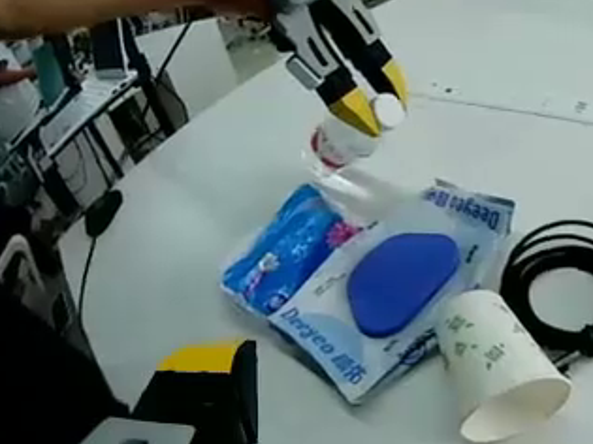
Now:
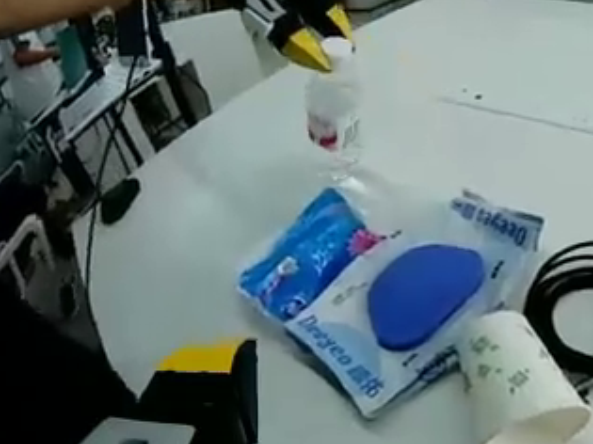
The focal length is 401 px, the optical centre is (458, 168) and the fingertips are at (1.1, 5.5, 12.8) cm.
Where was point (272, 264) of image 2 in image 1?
[253, 260]
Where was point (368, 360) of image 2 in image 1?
[350, 348]
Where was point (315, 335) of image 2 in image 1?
[297, 327]
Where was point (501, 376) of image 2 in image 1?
[477, 352]
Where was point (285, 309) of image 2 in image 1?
[268, 303]
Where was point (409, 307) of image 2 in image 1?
[388, 295]
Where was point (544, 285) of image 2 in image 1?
[519, 266]
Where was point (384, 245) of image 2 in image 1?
[362, 236]
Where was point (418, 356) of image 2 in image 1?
[399, 341]
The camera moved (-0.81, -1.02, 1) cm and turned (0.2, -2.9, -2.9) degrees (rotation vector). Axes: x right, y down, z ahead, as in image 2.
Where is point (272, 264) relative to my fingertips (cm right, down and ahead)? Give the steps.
Match in image 1: (253, 260)
Lens distortion: large, but it mostly cancels out here
Corrected for the turn = (253, 260) rotated by (-0.2, 2.9, 2.9) degrees = (274, 249)
Shift in y = 249 - 264 = -15 px
Pixels from centre = 249 - 168 = 81 px
Depth = (focal length * move down - pixels from centre * move ahead) / shift = (401 * (-1.02) - 81 * 1) / (-15) = (-409.02 - 81) / (-15) = -490.02 / (-15) = 32.7 cm
Right of the camera ≈ -16.9 cm
Down from the camera ≈ 8.7 cm
From the fingertips = (right, down, depth) - fingertips = (-16.9, 8.7, 32.7) - (1.1, 5.5, 12.8) = (-18.0, 3.2, 19.9) cm
Would the fingertips close on that exact spot? no
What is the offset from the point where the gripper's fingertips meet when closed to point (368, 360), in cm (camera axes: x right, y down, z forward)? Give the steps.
Match in image 1: (350, 348)
Lens distortion: too large to triangulate
Depth by eye ≈ 27.2 cm
Right of the camera ≈ -6.8 cm
Down from the camera ≈ 14.5 cm
From the fingertips = (right, down, depth) - fingertips = (-6.8, 14.5, 27.2) - (1.1, 5.5, 12.8) = (-7.9, 9.0, 14.4) cm
Would the fingertips close on that exact spot? no
